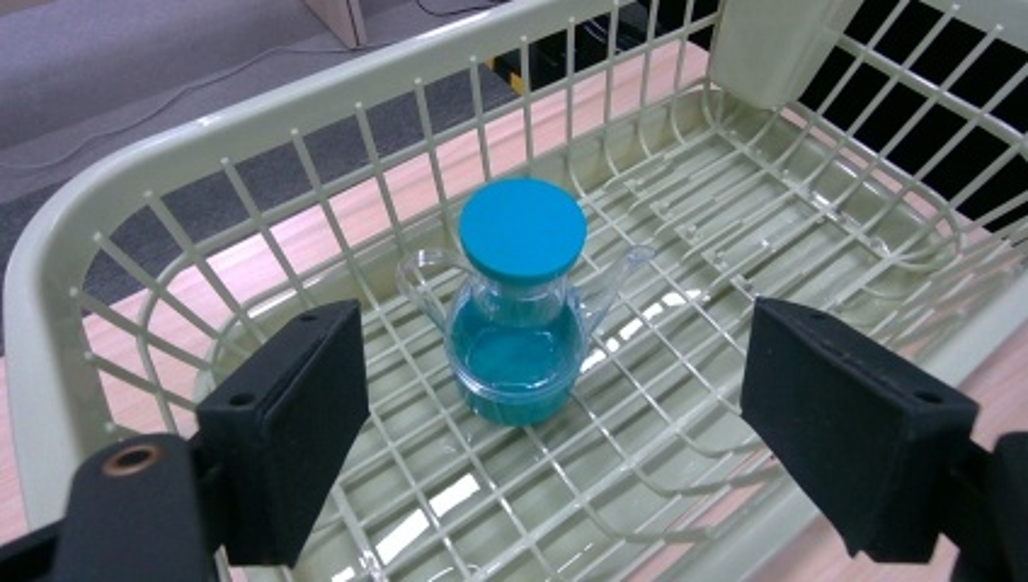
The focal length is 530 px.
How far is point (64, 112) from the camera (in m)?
1.378
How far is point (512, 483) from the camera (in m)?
0.246
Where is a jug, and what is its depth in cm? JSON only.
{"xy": [520, 321], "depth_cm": 19.5}
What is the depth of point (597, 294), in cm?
30.8
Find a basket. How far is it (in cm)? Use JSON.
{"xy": [641, 491], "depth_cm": 26.8}
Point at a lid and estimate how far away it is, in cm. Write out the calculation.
Pixel: (522, 219)
Endpoints: (461, 232), (585, 232)
Size in the image = 585 - 461 = 124 px
Physical size ≈ 4.1 cm
Distance from the camera = focal length · physical size / size in the image = 530 · 4.1 / 124 = 17.5 cm
